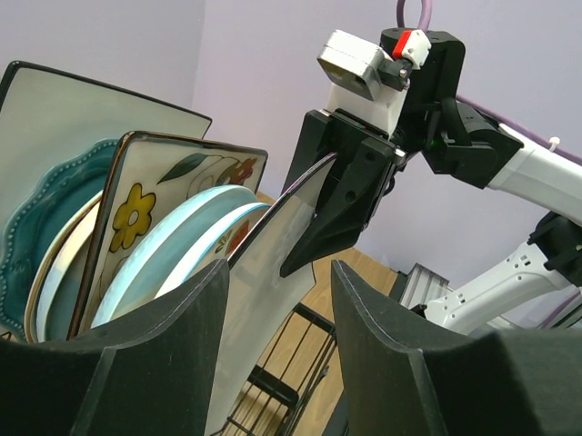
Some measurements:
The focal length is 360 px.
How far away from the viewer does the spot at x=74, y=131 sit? ~25.6 cm.
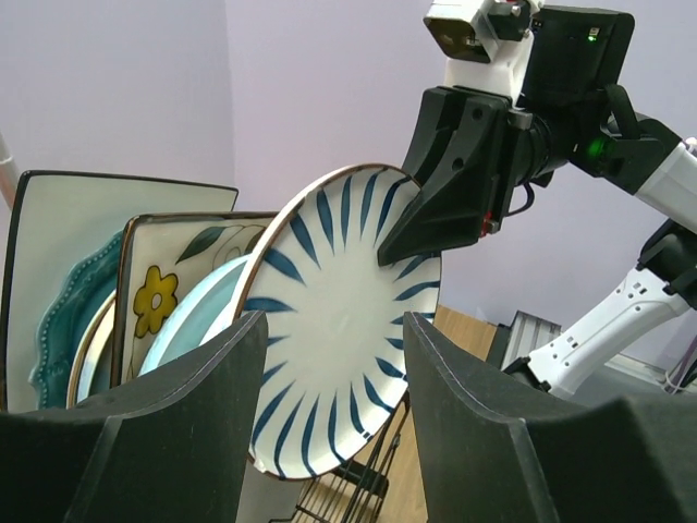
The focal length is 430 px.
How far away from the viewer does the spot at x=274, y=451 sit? ~24.5 cm.
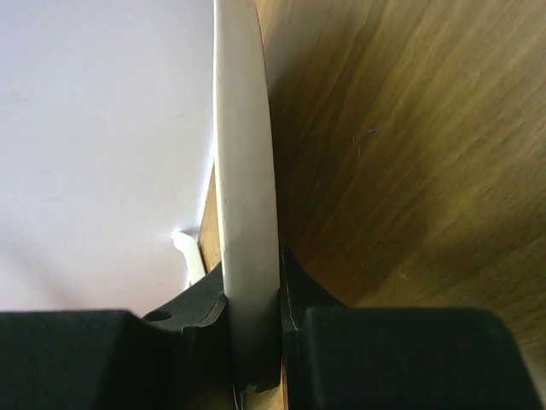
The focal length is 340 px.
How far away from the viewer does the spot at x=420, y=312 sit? ~3.4 cm.
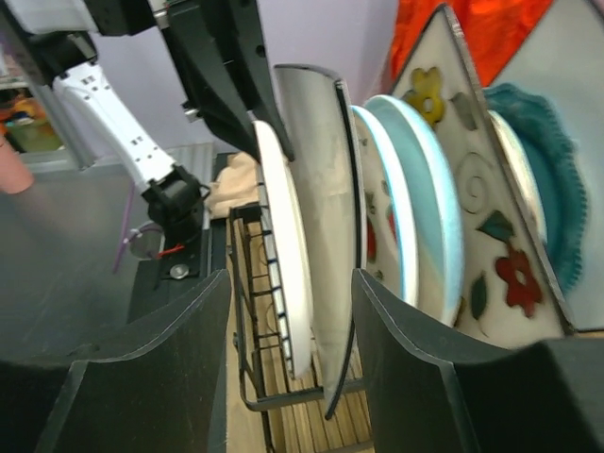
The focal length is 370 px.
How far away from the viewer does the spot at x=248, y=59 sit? ~26.2 cm.
